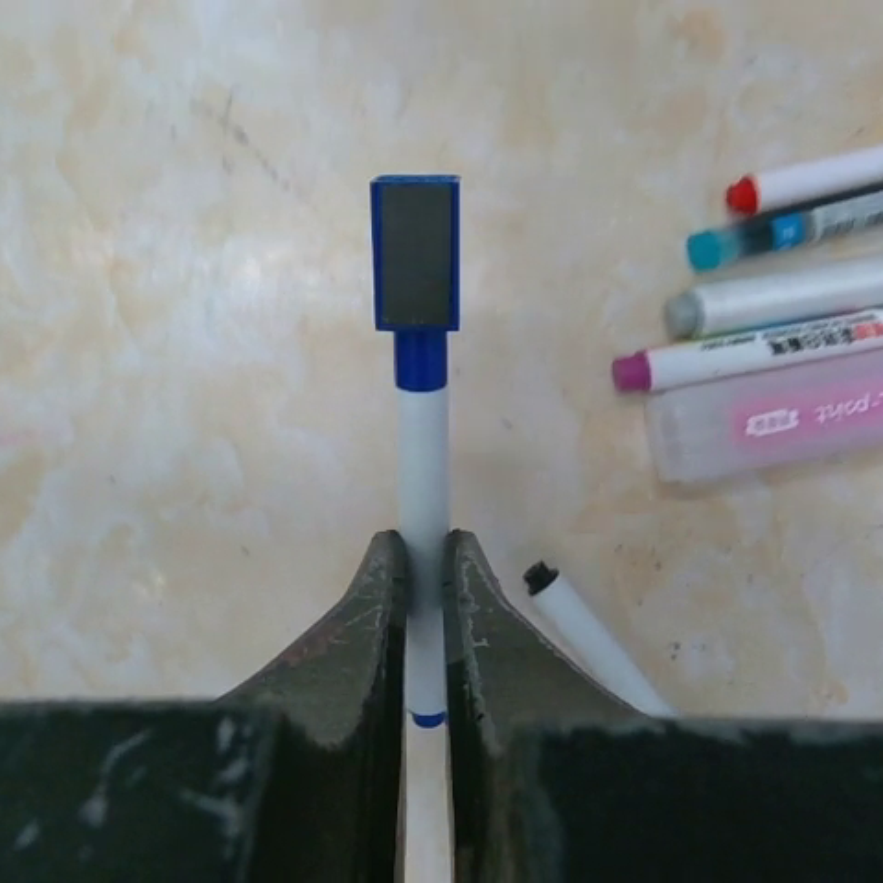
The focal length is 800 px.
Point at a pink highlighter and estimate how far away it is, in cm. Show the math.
Pixel: (817, 409)
Edges: (842, 359), (859, 446)
Span in pixels = sqrt((859 - 842)**2 + (446 - 359)**2) = 89 px
Actual span ~ 2.2 cm
Distance = focal length * actual span / span in pixels = 800 * 2.2 / 89 = 19.8 cm
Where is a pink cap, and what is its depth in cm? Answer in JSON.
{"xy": [628, 368], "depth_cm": 19.7}
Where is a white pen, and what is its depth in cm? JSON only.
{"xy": [801, 183], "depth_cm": 19.5}
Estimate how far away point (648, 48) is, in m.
0.201
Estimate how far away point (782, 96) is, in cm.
20.2
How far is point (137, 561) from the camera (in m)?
0.207
